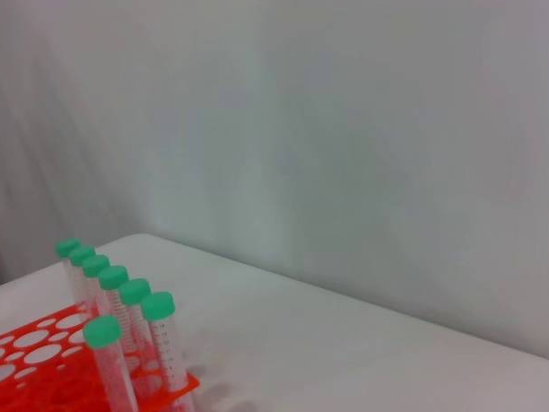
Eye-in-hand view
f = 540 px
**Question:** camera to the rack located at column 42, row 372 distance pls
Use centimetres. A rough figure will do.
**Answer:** 46 centimetres.

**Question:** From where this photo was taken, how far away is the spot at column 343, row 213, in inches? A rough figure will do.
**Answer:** 21 inches.

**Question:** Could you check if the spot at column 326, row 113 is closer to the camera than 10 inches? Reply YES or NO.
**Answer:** NO.

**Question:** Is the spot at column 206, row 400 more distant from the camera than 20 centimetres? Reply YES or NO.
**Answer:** YES.

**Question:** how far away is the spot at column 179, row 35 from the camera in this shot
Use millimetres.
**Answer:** 614 millimetres.

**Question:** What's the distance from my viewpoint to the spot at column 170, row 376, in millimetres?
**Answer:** 367 millimetres.

